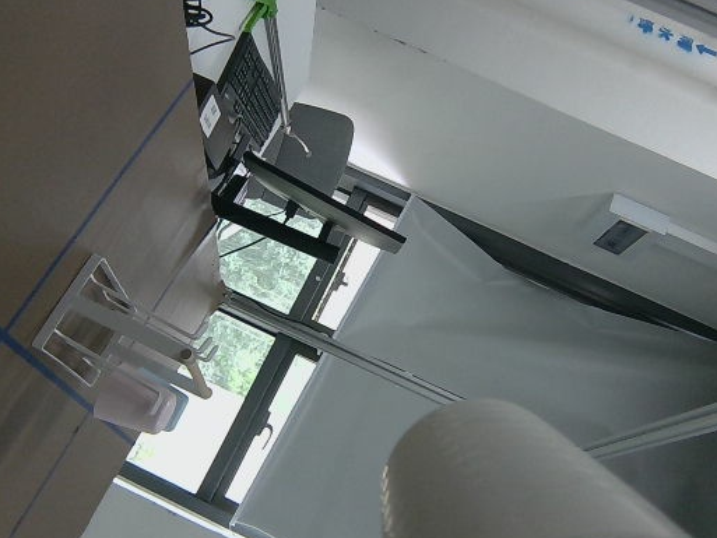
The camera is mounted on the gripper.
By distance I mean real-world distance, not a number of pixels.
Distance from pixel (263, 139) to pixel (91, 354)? 93.2 cm.
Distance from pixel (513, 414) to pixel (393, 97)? 250.9 cm.
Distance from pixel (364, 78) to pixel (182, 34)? 192.7 cm.
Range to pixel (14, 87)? 52.4 cm.
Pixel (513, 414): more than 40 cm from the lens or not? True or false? False.
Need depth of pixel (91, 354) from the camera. 78.8 cm.
